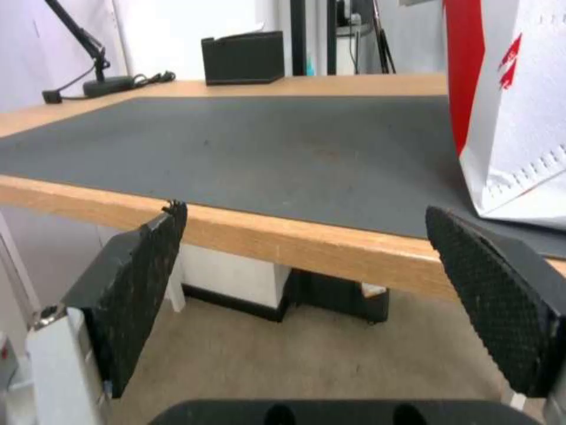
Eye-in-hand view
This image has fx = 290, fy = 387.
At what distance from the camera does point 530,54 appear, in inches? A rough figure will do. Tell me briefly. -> The camera is separated from point 530,54 by 7 in.
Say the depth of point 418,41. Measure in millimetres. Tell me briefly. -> Measured from the camera, point 418,41 is 2562 mm away.
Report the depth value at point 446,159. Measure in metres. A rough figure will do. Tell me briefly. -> The z-distance from the camera to point 446,159 is 0.31 m.
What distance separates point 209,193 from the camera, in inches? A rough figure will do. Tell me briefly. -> The distance from the camera to point 209,193 is 12 in.
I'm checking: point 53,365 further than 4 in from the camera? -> No
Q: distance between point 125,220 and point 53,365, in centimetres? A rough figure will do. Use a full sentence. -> The actual distance between point 125,220 and point 53,365 is close to 29 cm.
